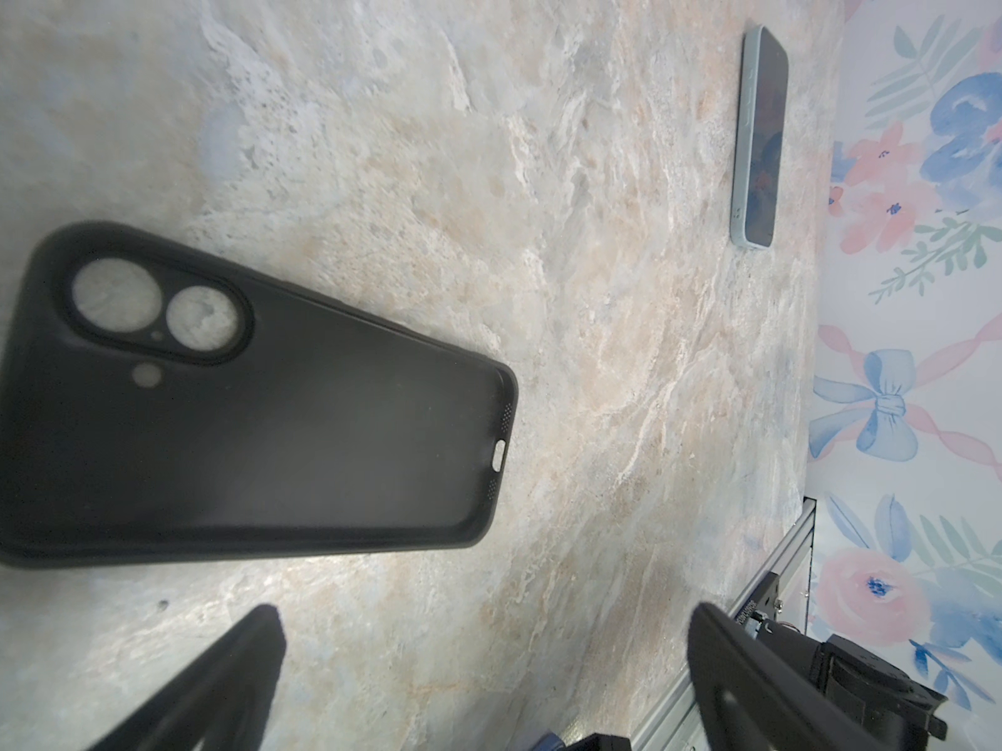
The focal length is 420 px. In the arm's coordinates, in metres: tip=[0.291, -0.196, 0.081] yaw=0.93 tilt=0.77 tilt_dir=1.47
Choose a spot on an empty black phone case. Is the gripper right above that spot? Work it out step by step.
Empty black phone case: pixel (246, 417)
Spot straight below the gripper: (352, 524)
Error right in the picture ≈ -0.031 m
Error up in the picture ≈ 0.039 m
Picture right, in the arm's axes = (cos(yaw), sin(yaw)) = (cos(0.93), sin(0.93)) = (0.598, 0.802)
Picture up, in the arm's axes = (-sin(yaw), cos(yaw)) = (-0.802, 0.598)
Move = error right · picture right + error up · picture up = -0.031 · (0.598, 0.802) + 0.039 · (-0.802, 0.598) = (-0.050, -0.002) m
Target = tip + move = (0.291, -0.196) + (-0.050, -0.002) = (0.241, -0.198) m
Distance to move = √((-0.050)² + (-0.002)²) = 0.050 m
Lined up (within 0.02 m)? 0.050 ≥ 0.02, so no
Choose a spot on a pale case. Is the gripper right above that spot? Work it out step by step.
Pale case: pixel (759, 129)
Spot straight below the gripper: (352, 524)
Error right in the picture ≈ 0.335 m
Error up in the picture ≈ 0.215 m
Picture right, in the arm's axes = (cos(yaw), sin(yaw)) = (cos(0.93), sin(0.93)) = (0.598, 0.802)
Picture up, in the arm's axes = (-sin(yaw), cos(yaw)) = (-0.802, 0.598)
Move = error right · picture right + error up · picture up = 0.335 · (0.598, 0.802) + 0.215 · (-0.802, 0.598) = (0.028, 0.397) m
Target = tip + move = (0.291, -0.196) + (0.028, 0.397) = (0.319, 0.201) m
Distance to move = √(0.028² + 0.397²) = 0.398 m
Lined up (within 0.02 m)? 0.398 ≥ 0.02, so no
